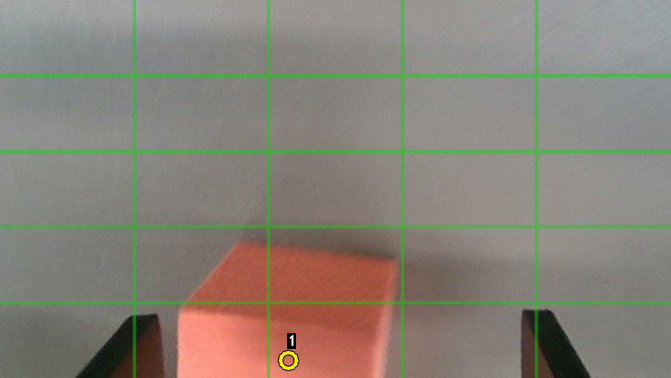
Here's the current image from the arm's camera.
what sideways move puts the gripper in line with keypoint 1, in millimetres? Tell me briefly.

15 mm to the left, more or less.

